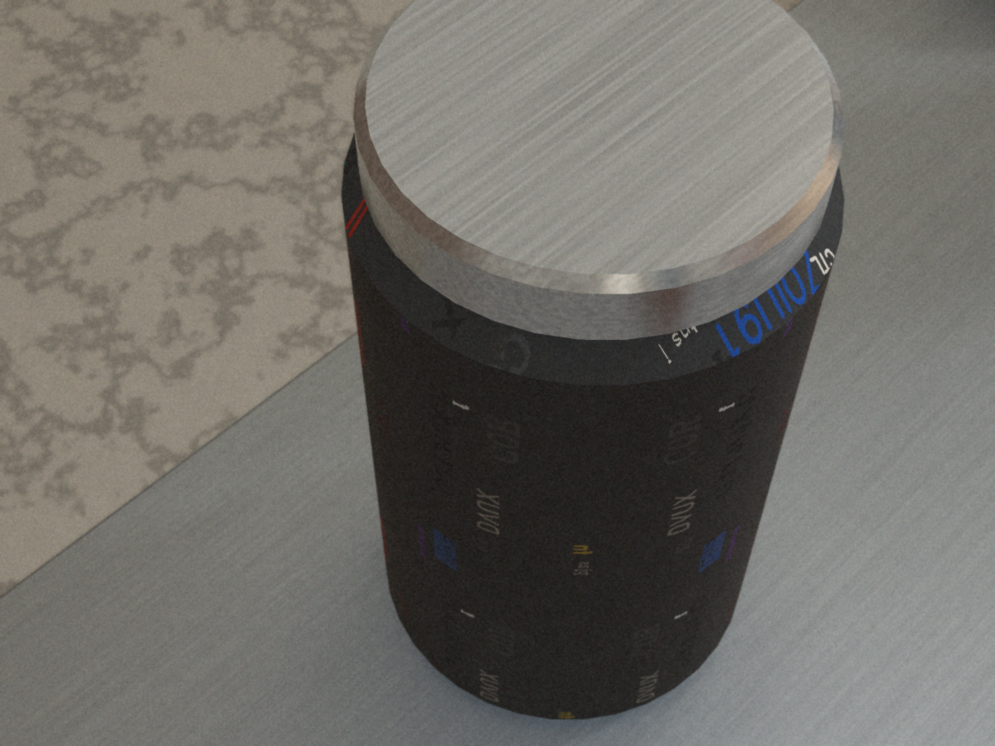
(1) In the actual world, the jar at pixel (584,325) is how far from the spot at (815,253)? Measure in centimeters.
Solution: 4.4
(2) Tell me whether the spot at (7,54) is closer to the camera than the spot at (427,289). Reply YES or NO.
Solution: NO.
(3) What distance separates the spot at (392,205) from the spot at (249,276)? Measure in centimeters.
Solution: 136.1
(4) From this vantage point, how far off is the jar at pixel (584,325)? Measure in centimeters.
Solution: 22.4
